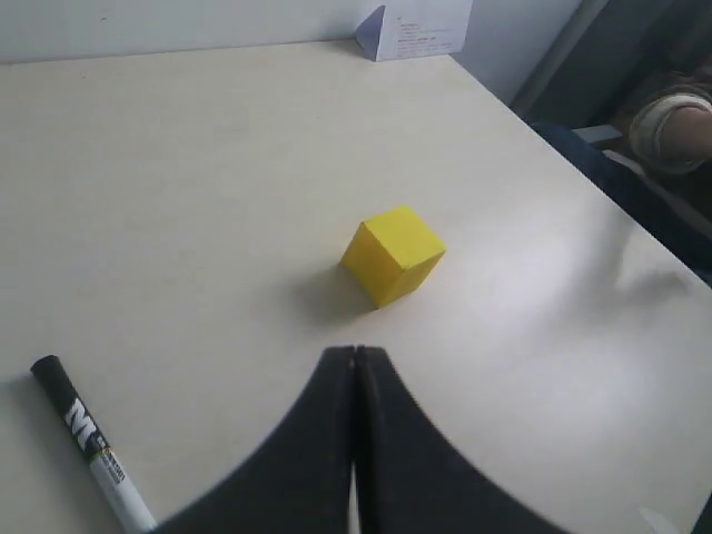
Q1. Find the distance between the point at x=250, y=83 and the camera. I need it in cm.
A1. About 64.4 cm.

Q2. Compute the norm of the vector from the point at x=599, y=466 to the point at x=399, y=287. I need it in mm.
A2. About 220 mm.

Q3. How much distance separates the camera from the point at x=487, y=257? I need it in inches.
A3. About 23.0 in.

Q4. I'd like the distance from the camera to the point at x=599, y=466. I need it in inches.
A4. About 18.0 in.

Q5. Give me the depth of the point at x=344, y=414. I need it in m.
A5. About 0.088 m.

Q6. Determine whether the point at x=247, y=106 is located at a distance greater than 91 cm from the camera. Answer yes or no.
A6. No.

